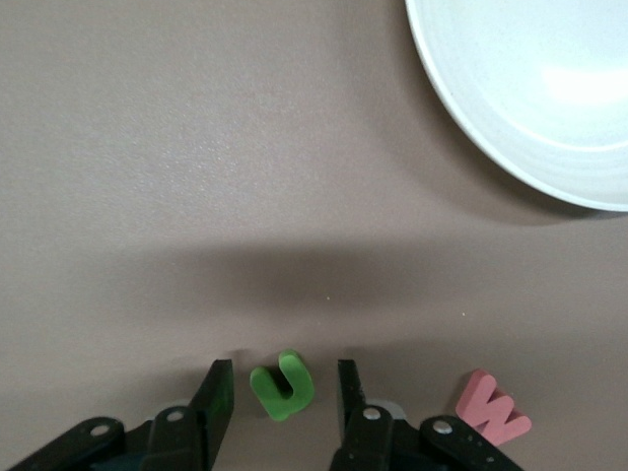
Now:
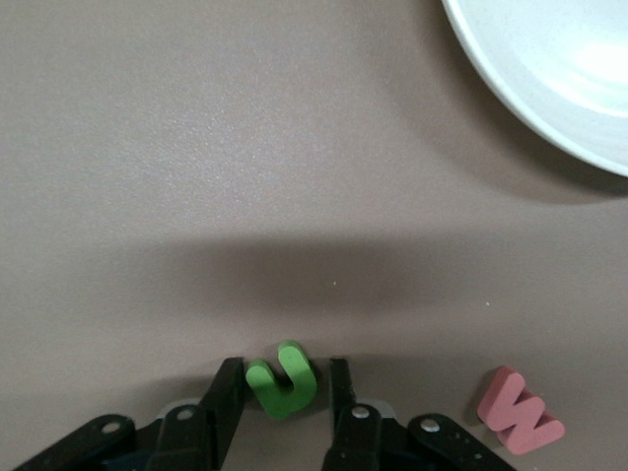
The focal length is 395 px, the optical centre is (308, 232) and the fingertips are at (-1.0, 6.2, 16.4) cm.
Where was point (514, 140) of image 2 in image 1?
[484, 170]
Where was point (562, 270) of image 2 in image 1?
[528, 284]
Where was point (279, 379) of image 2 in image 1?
[279, 384]
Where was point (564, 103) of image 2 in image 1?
[526, 138]
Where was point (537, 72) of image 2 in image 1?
[502, 112]
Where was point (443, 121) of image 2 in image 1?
[422, 154]
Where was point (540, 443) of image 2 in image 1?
[510, 436]
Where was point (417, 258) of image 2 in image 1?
[401, 274]
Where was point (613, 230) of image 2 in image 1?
[571, 248]
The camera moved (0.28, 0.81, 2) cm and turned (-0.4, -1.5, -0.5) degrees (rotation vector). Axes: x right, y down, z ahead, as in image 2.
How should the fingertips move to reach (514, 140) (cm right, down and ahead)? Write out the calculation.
Match in image 1: (484, 170)
Lens distortion: small
Without the rotation = (484, 170) rotated by (0.4, 1.5, 0.5) degrees = (497, 168)
Parallax in y = 168 - 140 = 28 px
Pixels from centre = 168 - 232 = -64 px
Depth = (focal length * move down - pixels from centre * move ahead) / parallax = (395 * 0.81 - (-64) * 2) / 28 = (319.95 - (-128)) / 28 = 447.95 / 28 = 16.0 cm
Right of the camera ~ 8.5 cm
Down from the camera ~ -3.8 cm
From the fingertips = (right, down, depth) - fingertips = (8.5, -3.8, 16.0) - (-1.0, 6.2, 16.4) = (9.5, -10.0, -0.4) cm
Between the fingers? no
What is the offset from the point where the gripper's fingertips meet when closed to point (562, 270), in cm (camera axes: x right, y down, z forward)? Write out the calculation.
Match in image 1: (528, 284)
Lens distortion: small
Without the rotation = (528, 284) rotated by (0.4, 1.5, 0.5) degrees = (541, 284)
Parallax in x = 541 - 562 = -21 px
Pixels from centre = 541 - 308 = 233 px
Depth = (focal length * move right - pixels from centre * move ahead) / parallax = (395 * 0.28 - 233 * 2) / (-21) = (110.6 - 466) / (-21) = -355.4 / (-21) = 16.9 cm
Right of the camera = (x - centre x) * depth / focal length = (562 - 308) * 16.9 / 395 = 10.9 cm
Down from the camera = (y - centre y) * depth / focal length = (270 - 232) * 16.9 / 395 = 1.6 cm
From the fingertips = (right, down, depth) - fingertips = (10.9, 1.6, 16.9) - (-1.0, 6.2, 16.4) = (11.9, -4.6, 0.5) cm
Between the fingers? no
